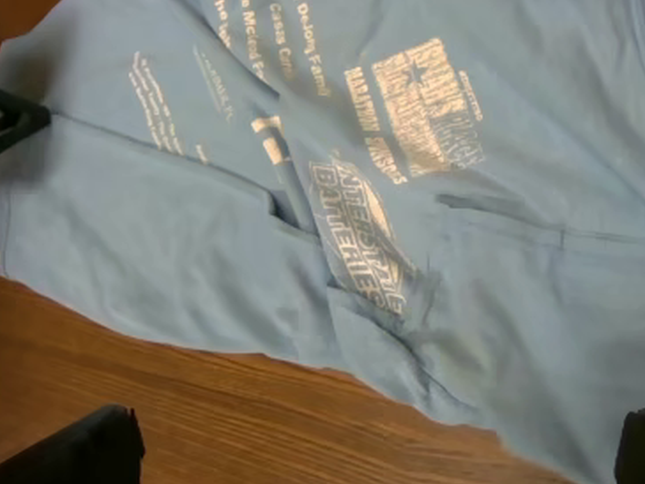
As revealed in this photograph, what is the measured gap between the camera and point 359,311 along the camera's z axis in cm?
36.4

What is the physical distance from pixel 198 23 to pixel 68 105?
0.514 feet

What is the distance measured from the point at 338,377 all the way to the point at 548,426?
0.135 metres

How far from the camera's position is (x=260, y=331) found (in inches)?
16.06

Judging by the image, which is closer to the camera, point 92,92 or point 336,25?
point 336,25

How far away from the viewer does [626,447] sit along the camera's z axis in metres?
0.090

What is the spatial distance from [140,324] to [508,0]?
35.6 cm

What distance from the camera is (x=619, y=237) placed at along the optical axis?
29.4 centimetres

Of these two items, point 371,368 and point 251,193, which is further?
point 251,193

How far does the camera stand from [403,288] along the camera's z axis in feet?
1.168

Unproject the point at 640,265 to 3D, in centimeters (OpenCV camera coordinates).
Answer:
(16.8, 1.3, 28.8)

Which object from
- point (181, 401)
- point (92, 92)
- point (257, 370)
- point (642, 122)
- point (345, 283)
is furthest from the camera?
point (92, 92)

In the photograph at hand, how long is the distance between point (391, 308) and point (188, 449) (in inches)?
7.76

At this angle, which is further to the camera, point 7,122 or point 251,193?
point 7,122

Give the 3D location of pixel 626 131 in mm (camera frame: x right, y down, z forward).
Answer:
(165, -60, 294)

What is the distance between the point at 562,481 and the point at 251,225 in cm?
25.7

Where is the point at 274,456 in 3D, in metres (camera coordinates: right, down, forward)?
(-0.031, 0.146, 0.399)

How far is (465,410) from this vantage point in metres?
0.333

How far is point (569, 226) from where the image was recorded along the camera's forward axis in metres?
0.308

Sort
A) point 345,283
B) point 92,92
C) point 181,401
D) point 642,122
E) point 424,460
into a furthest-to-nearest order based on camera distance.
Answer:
point 92,92
point 181,401
point 345,283
point 424,460
point 642,122

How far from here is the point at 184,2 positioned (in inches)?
18.29

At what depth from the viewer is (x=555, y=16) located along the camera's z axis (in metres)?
0.316

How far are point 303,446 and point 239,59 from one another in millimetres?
281
